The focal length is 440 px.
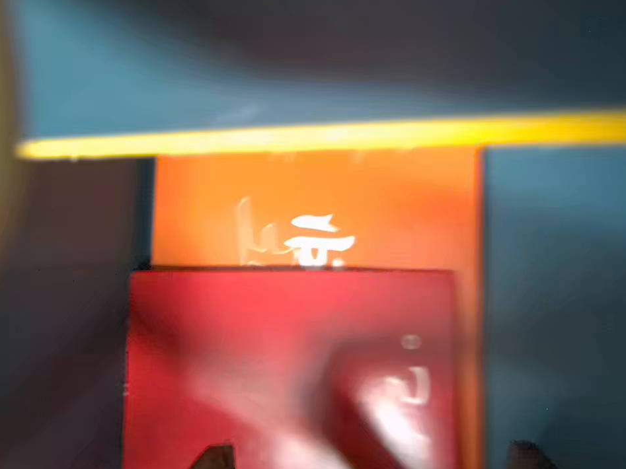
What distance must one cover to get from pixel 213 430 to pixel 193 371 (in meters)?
0.016

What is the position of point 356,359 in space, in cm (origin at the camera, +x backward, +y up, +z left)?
(-11.4, -2.9, -1.2)

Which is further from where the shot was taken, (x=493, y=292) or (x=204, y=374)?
(x=204, y=374)

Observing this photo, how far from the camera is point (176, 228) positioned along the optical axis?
0.133 metres

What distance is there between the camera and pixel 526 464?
80 mm

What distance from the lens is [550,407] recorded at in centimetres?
10.3

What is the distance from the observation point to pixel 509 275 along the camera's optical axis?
0.348 feet

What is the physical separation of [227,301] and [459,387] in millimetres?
64

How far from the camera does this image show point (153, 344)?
134 millimetres

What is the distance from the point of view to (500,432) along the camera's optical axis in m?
0.106

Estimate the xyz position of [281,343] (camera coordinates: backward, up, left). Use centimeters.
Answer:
(-12.1, -2.7, 0.8)

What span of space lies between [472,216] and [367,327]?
0.121 feet

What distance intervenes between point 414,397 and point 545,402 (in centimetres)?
3.1

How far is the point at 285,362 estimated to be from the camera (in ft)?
0.394

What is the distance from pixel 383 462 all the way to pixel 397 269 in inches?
1.73

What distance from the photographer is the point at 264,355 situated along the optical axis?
122 millimetres

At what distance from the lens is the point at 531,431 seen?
0.340ft

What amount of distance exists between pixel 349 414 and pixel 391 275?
0.034 m

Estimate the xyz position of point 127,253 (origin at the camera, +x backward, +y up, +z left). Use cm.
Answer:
(-13.4, -0.5, 5.2)
